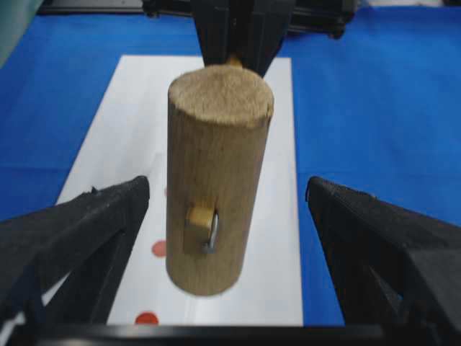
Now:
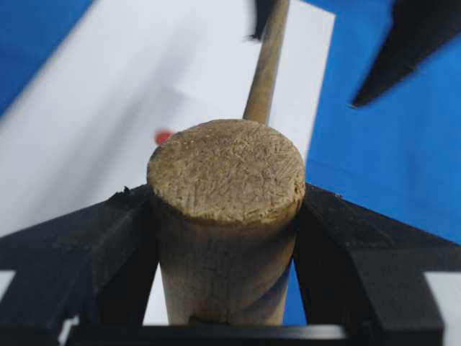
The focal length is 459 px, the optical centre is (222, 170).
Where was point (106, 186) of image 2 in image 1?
[143, 236]
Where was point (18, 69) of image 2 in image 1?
[57, 182]
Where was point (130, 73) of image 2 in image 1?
[141, 155]
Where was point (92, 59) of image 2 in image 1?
[109, 155]
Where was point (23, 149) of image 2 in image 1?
hidden
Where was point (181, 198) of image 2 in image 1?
moved
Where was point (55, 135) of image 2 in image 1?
hidden
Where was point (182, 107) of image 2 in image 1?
hidden
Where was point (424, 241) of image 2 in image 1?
on the gripper
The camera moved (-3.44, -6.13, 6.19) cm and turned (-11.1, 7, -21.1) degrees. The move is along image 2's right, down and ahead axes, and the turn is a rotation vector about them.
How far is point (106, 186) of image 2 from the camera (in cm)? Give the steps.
In image 1: (143, 236)
Lens distortion: small
Corrected for the turn = (143, 236) rotated by (11.1, -7, 21.1) degrees = (82, 105)
Disparity in y = 105 - 186 = -81 px
Pixels from centre = 105 - 170 = -65 px
Depth = (focal length * move down - pixels from centre * move ahead) / disparity = (459 * (-6.13) - (-65) * 6.19) / (-81) = (-2813.67 - (-402.35)) / (-81) = -2411.32 / (-81) = 29.8 cm
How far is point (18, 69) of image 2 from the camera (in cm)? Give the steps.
In image 1: (57, 182)
Lens distortion: small
Corrected for the turn = (57, 182) rotated by (11.1, -7, 21.1) degrees = (10, 16)
Disparity in y = 16 - 69 = -53 px
Pixels from centre = 16 - 170 = -154 px
Depth = (focal length * move down - pixels from centre * move ahead) / disparity = (459 * (-6.13) - (-154) * 6.19) / (-53) = (-2813.67 - (-953.26)) / (-53) = -1860.41 / (-53) = 35.1 cm
